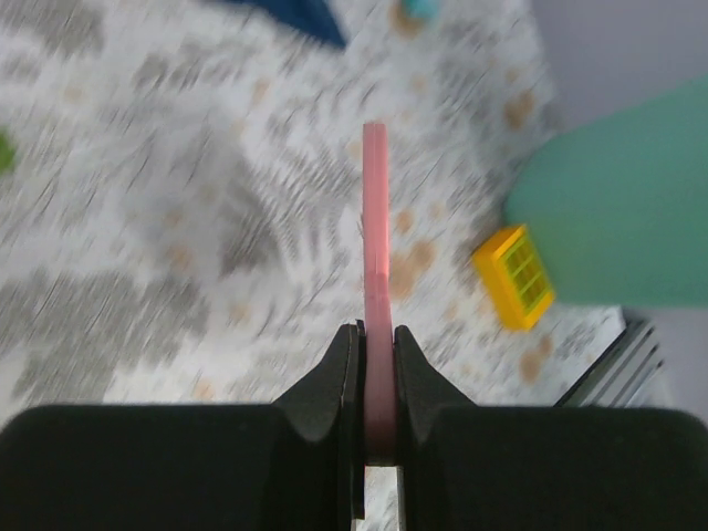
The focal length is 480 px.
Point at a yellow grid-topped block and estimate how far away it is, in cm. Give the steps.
Location: (506, 259)
Opposite edges: (495, 235), (534, 323)
Apparent span = √((534 − 495)² + (323 − 235)²) = 96 px
Physical span ≈ 10.4 cm
Distance = focal length × physical span / apparent span = 480 × 10.4 / 96 = 52.0 cm
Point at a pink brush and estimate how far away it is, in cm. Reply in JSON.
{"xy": [375, 216], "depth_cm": 18.1}
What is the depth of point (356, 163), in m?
0.430
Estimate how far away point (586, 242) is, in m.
0.489
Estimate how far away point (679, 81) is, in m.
0.587
